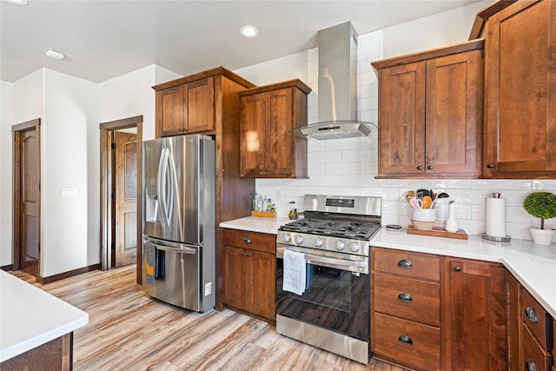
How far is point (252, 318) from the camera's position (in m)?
2.60

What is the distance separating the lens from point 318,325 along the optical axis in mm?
2145

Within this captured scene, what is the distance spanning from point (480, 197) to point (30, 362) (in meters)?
2.74

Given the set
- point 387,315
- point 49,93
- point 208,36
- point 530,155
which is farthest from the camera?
point 49,93

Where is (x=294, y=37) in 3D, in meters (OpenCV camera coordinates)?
(0.17, -1.49, 2.70)

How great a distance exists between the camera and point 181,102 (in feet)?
9.84

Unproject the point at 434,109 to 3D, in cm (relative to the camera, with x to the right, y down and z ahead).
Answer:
(118, -57, 202)

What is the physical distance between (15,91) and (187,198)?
3.44m

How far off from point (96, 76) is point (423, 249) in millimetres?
4352

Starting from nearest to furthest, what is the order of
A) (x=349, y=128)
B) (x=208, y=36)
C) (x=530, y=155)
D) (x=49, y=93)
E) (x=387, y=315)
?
(x=530, y=155) < (x=387, y=315) < (x=349, y=128) < (x=208, y=36) < (x=49, y=93)

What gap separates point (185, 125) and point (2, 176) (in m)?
3.01

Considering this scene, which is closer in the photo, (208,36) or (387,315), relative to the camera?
(387,315)

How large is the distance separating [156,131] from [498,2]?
3271 mm

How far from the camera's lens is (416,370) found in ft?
6.11

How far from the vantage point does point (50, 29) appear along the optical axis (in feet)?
8.36

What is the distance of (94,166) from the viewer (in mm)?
3855

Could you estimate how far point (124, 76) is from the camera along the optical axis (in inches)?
142

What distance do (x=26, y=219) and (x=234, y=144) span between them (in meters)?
3.33

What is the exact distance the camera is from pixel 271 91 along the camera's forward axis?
2768mm

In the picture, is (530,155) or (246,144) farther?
(246,144)

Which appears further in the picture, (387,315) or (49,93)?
(49,93)

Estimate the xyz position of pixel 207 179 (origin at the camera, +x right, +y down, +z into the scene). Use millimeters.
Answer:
(-700, -60, 2650)

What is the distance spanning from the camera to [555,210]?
1.76m
